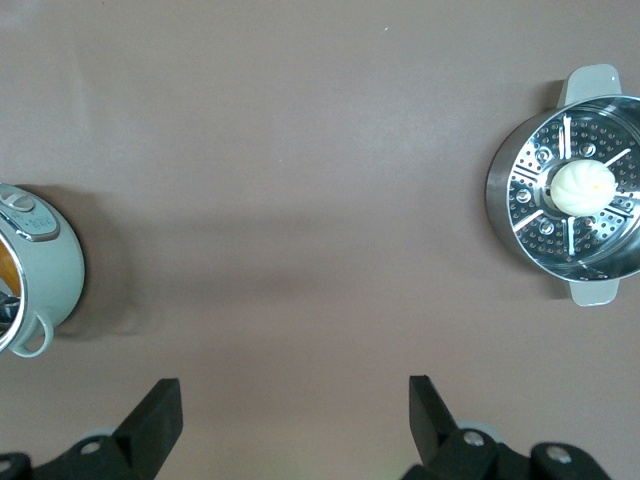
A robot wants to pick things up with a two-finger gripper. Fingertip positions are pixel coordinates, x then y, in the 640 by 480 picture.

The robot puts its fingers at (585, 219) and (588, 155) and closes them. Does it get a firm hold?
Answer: Yes

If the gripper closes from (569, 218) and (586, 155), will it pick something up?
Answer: Yes

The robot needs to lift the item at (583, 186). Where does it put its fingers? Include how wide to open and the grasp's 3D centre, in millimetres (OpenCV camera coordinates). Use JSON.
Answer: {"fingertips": [[571, 219], [584, 154]], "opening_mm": 90, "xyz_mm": [358, -76, 537]}

